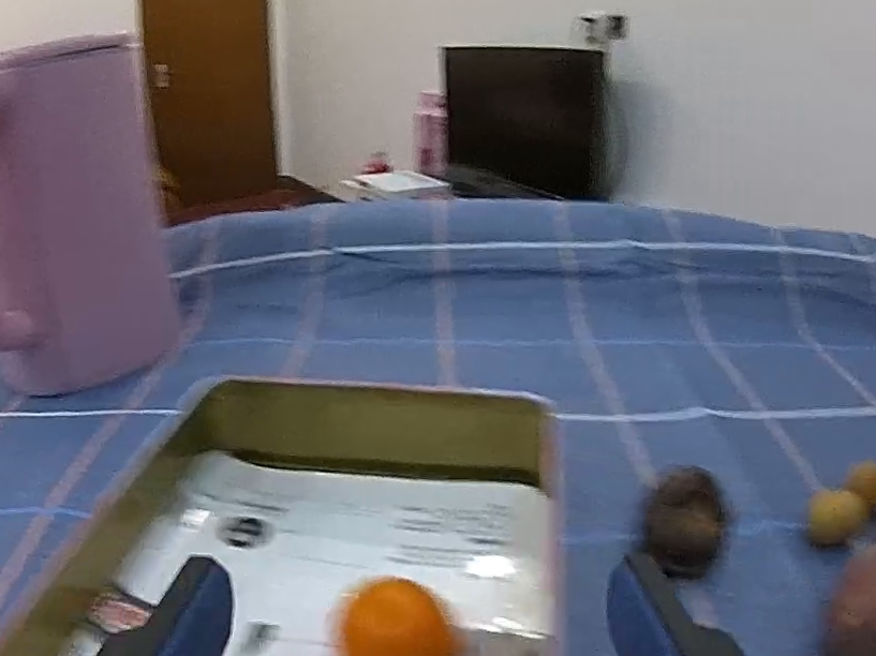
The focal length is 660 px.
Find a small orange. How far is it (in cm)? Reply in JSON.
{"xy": [396, 625], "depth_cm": 17.9}
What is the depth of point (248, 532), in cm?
25.9
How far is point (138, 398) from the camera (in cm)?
35.9
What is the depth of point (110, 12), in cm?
326.2
